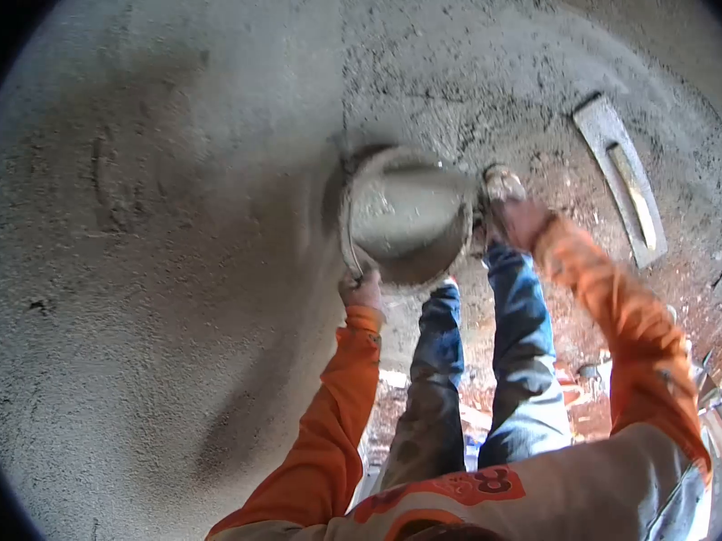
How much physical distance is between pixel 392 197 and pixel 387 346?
0.832m

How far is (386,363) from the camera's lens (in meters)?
1.336

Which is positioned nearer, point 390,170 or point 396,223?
point 390,170

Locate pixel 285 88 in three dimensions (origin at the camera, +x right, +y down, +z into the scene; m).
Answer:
(-0.108, -0.249, 0.311)

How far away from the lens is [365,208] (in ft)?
1.784

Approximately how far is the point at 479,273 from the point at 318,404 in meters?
0.631

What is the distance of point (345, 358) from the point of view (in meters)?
0.385

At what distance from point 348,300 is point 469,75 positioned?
49.3 cm

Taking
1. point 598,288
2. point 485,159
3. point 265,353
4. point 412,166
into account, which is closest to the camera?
point 598,288

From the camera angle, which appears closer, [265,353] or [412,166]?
[265,353]

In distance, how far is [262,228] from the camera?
0.343m

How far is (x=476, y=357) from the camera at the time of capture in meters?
1.046

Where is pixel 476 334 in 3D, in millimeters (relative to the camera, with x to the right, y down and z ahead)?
(426, 236, 949)

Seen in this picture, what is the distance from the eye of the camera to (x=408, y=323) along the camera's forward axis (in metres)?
1.009

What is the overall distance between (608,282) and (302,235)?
1.505 feet

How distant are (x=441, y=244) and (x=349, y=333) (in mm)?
277

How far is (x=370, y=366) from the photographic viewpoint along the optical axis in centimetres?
38.4

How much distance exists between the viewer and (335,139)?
21.34 inches

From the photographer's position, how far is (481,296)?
833 millimetres

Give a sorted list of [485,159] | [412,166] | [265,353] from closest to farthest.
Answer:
[265,353], [412,166], [485,159]

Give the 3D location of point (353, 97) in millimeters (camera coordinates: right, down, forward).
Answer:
(-24, -372, 512)

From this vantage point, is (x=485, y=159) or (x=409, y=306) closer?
(x=485, y=159)

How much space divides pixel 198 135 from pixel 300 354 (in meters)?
0.445
